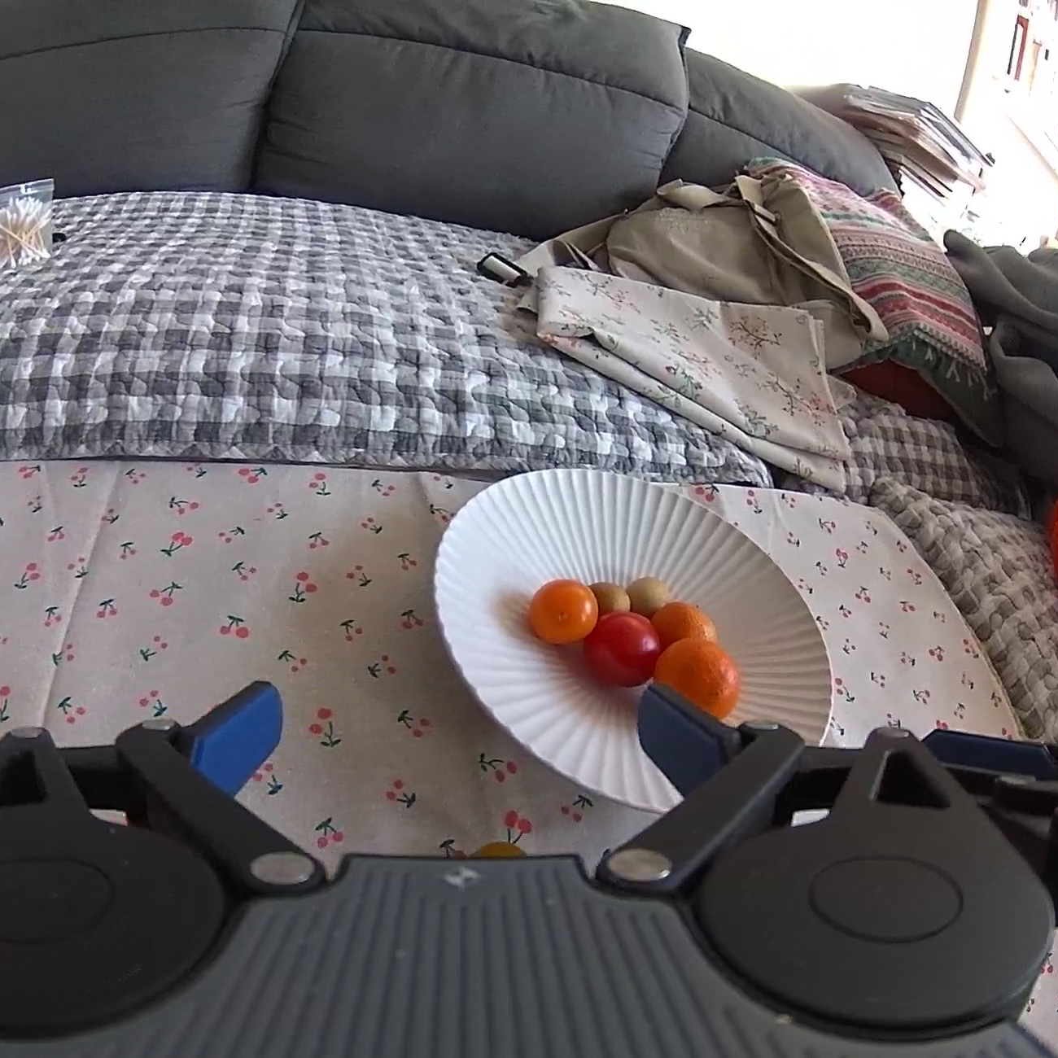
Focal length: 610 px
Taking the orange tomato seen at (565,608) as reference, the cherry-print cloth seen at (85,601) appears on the left side in the photo.
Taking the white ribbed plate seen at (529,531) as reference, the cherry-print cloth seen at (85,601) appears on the left side in the photo.
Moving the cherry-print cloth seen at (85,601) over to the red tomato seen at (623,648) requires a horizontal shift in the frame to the right.
